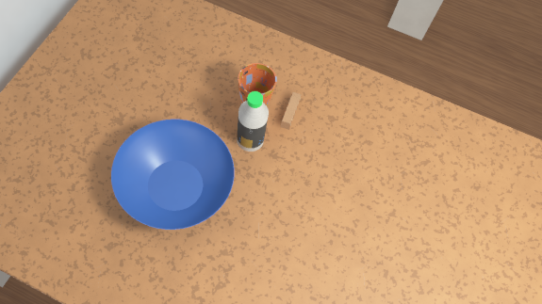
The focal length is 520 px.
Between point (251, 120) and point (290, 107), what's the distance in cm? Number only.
16.2
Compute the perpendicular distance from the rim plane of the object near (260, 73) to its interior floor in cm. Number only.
10.7
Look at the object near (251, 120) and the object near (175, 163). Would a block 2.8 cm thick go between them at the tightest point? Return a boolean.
True
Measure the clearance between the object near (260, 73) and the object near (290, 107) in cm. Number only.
4.1
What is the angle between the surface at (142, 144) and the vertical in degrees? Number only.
43
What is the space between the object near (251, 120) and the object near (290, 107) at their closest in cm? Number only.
4.5
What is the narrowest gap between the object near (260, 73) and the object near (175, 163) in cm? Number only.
9.9
